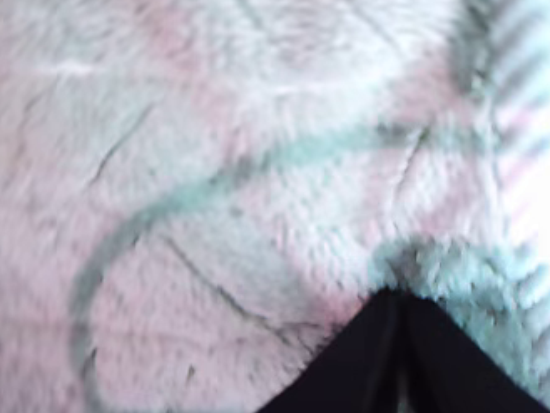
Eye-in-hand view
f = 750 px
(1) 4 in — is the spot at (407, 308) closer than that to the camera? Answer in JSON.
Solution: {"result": false}
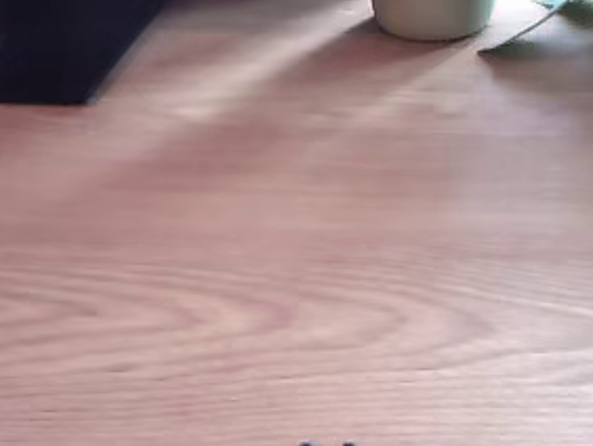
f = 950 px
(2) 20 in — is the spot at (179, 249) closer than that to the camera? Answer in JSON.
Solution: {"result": true}
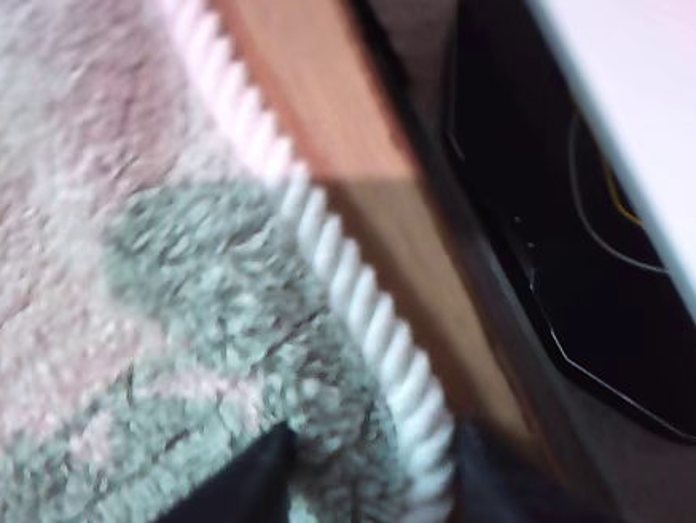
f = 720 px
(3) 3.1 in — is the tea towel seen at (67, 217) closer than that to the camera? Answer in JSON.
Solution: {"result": false}
